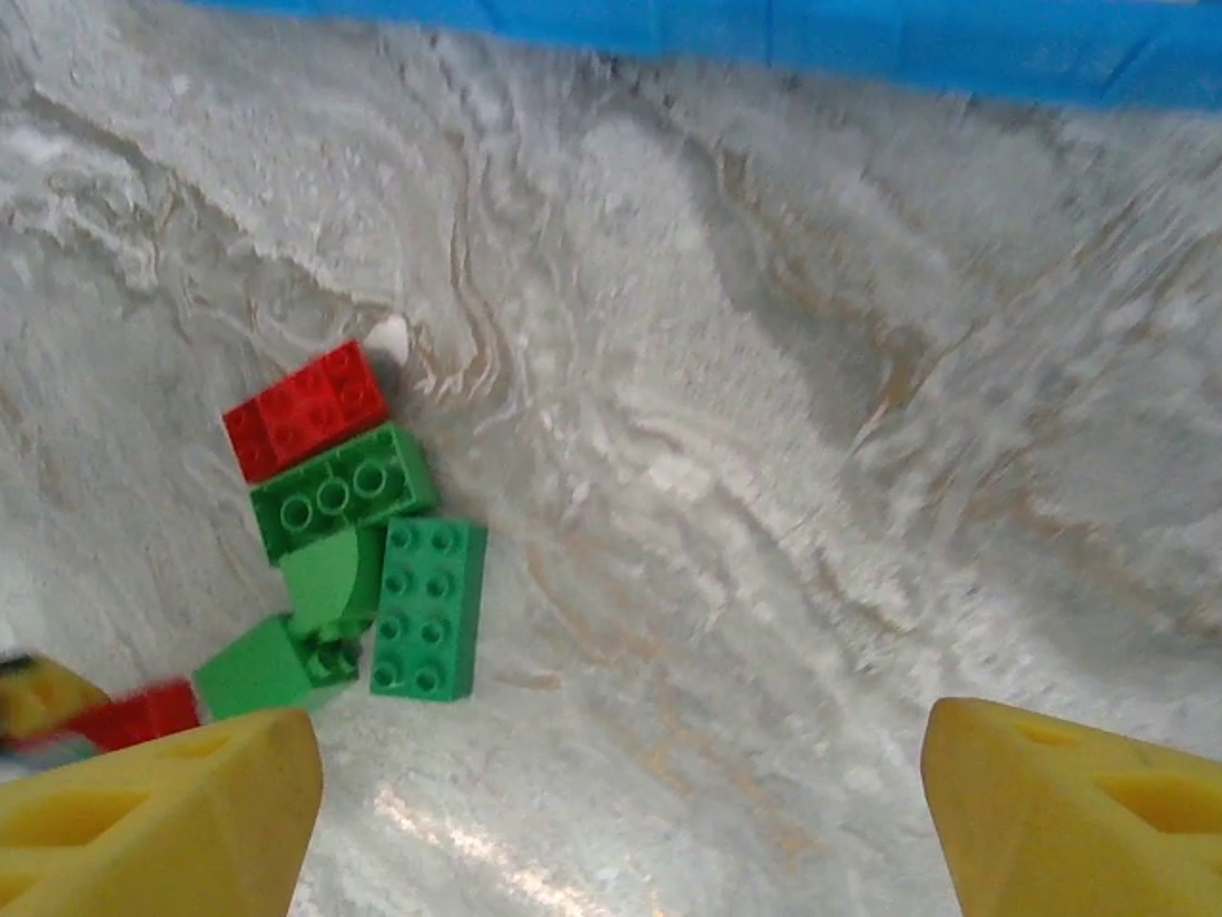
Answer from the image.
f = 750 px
Suppose the green brick near (x=264, y=669) gets flicked horizontally so it leaves the picture as soon as possible. Does it go left or right?
left
If each half of the frame held a separate inventory, which half's inventory, left or right, would be missing the green block near (x=426, y=631)?
right
Would turning the camera right reduce the error in centring the green brick near (x=264, y=669)?
no
